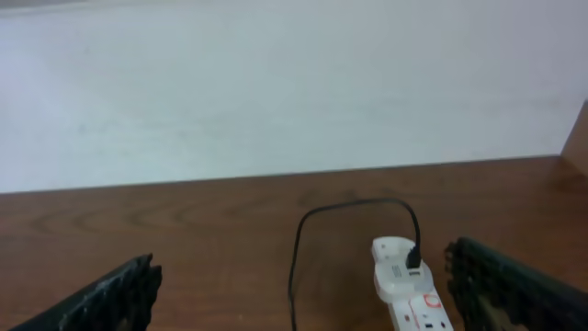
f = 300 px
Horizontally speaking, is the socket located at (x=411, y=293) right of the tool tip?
yes
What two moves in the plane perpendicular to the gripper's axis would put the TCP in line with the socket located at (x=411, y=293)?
right 14.6 cm, then down 22.6 cm
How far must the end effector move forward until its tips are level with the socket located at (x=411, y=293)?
19.5 cm
